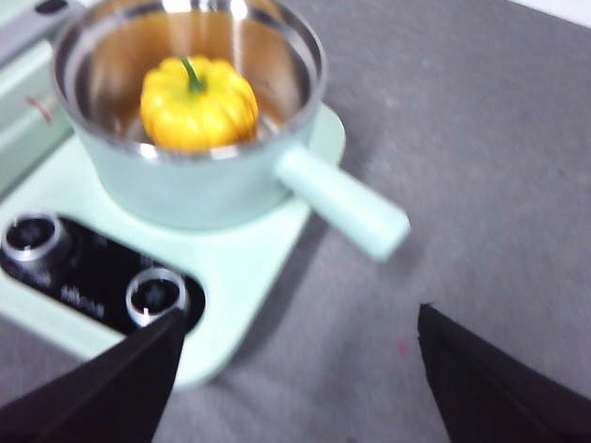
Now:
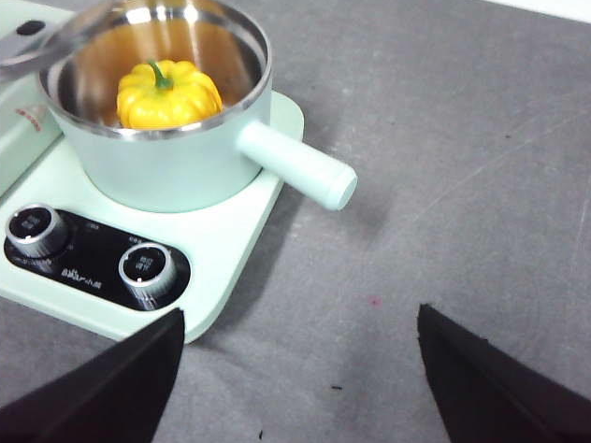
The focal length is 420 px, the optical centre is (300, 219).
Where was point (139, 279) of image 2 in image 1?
[147, 311]
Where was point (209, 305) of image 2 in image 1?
[223, 347]
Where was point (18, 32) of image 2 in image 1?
[37, 10]
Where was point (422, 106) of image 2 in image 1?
[471, 127]
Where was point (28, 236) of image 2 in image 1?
[27, 247]
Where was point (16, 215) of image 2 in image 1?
[15, 223]
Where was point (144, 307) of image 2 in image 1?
hidden
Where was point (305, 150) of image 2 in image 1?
[351, 186]
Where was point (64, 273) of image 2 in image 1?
[63, 290]
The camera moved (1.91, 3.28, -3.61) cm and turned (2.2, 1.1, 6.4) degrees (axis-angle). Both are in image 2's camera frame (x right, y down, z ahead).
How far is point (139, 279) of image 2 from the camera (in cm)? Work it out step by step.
In image 1: (147, 311)
Lens distortion: small
Corrected for the turn = (147, 311) rotated by (-2.2, -1.1, -6.4) degrees = (149, 346)
Parallax in y = 346 - 279 = 67 px
Pixels from centre = 346 - 219 = 127 px
Depth = (focal length × move down - pixels from centre × move ahead) / parallax = (420 × 3.28 - 127 × (-3.61)) / 67 = (1377.6 - (-458.47)) / 67 = 1836.07 / 67 = 27.4 cm
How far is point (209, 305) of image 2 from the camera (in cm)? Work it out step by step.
In image 1: (223, 347)
Lens distortion: small
Corrected for the turn = (223, 347) rotated by (-2.2, -1.1, -6.4) degrees = (230, 374)
Parallax in y = 374 - 305 = 69 px
Pixels from centre = 374 - 219 = 155 px
Depth = (focal length × move down - pixels from centre × move ahead) / parallax = (420 × 3.28 - 155 × (-3.61)) / 69 = (1377.6 - (-559.55)) / 69 = 1937.15 / 69 = 28.1 cm
